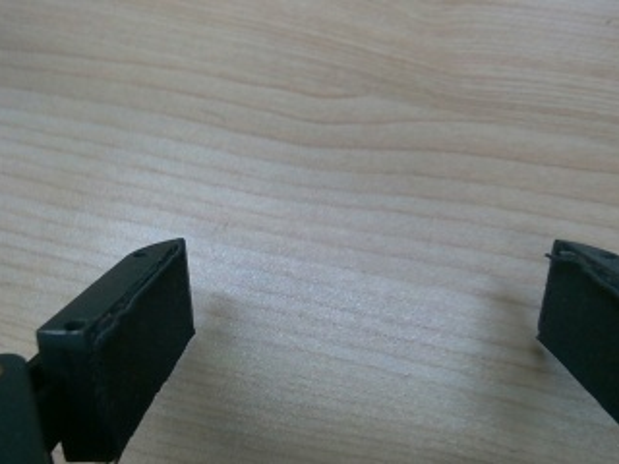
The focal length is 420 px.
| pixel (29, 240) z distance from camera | 11.9 cm |
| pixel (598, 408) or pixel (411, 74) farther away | pixel (411, 74) |
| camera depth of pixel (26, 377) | 5.6 cm |
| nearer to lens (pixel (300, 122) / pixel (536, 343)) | pixel (536, 343) |
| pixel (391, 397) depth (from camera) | 9.9 cm |
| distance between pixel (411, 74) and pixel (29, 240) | 12.4 cm |
